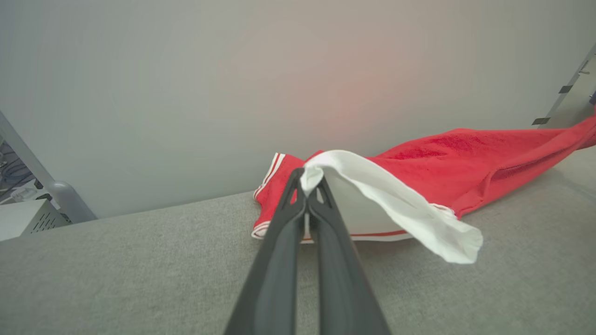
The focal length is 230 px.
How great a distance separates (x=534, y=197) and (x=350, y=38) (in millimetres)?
318

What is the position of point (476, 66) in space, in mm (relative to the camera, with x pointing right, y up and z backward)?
(346, 181, -426)

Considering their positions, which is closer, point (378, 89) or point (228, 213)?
point (228, 213)

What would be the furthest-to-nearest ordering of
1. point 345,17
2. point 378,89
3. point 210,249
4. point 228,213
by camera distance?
point 378,89, point 345,17, point 228,213, point 210,249

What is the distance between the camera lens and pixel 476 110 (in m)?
0.49

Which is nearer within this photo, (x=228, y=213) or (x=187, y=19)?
(x=228, y=213)

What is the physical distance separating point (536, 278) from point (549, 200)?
0.13 m

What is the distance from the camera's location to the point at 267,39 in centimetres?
32.7

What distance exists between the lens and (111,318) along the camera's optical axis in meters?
0.14

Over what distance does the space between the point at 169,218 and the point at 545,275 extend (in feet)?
1.08

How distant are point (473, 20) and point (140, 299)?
579 mm

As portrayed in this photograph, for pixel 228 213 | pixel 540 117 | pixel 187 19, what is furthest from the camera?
pixel 540 117

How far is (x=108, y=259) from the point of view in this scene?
0.18 m

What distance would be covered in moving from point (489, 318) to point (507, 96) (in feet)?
1.75

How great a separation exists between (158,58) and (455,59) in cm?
49.9

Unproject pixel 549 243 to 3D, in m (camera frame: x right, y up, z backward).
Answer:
(0.232, -0.077, -0.195)

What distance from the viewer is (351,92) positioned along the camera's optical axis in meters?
0.40

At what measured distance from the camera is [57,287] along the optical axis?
6.29 inches

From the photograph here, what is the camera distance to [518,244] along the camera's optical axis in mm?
194

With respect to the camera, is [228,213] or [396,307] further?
[228,213]

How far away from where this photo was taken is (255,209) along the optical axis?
0.23m

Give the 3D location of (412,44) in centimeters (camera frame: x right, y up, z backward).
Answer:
(19.7, 19.7, -38.1)

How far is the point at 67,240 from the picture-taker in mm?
197
